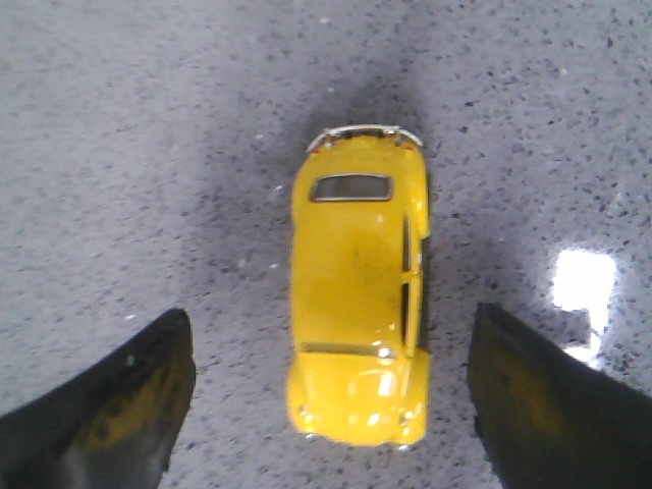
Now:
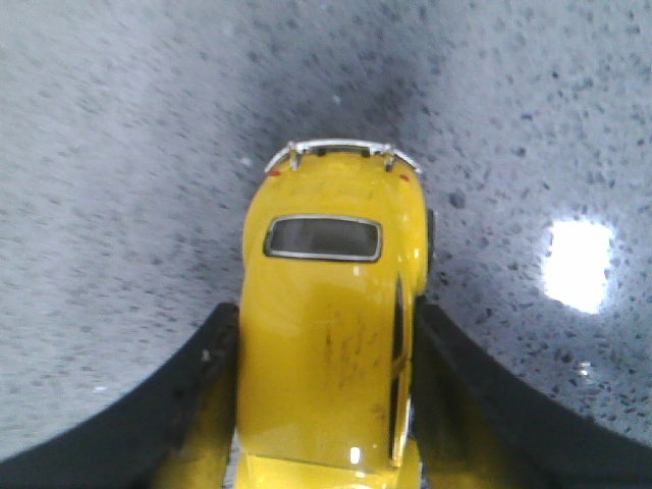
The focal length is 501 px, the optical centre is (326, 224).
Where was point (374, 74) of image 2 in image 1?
[359, 72]
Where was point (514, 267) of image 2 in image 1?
[460, 216]
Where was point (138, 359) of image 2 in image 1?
[163, 291]
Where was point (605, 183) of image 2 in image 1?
[525, 153]
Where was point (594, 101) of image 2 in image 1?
[517, 93]
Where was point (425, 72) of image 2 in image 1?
[397, 71]
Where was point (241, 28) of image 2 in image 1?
[263, 37]
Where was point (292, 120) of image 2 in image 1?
[296, 106]
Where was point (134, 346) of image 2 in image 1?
[161, 282]
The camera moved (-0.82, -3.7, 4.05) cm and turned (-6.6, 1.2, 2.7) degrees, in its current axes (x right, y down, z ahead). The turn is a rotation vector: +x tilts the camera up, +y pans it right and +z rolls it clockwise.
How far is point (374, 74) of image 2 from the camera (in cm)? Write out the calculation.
Same point in image 1: (359, 72)
Lens distortion: small
Corrected for the turn = (359, 72) rotated by (6.6, -1.2, -2.7) degrees = (341, 5)
Disparity in y = 5 - 74 = -69 px
Pixels from centre = 5 - 224 = -219 px
Depth = (focal length * move down - pixels from centre * move ahead) / disparity = (501 * (-3.7) - (-219) * 4.05) / (-69) = (-1853.7 - (-886.95)) / (-69) = -966.75 / (-69) = 14.0 cm
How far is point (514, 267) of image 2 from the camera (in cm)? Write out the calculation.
Same point in image 1: (460, 216)
Lens distortion: small
Corrected for the turn = (460, 216) rotated by (6.6, -1.2, -2.7) degrees = (448, 152)
Disparity in y = 152 - 267 = -115 px
Pixels from centre = 152 - 224 = -72 px
Depth = (focal length * move down - pixels from centre * move ahead) / disparity = (501 * (-3.7) - (-72) * 4.05) / (-115) = (-1853.7 - (-291.6)) / (-115) = -1562.1 / (-115) = 13.6 cm
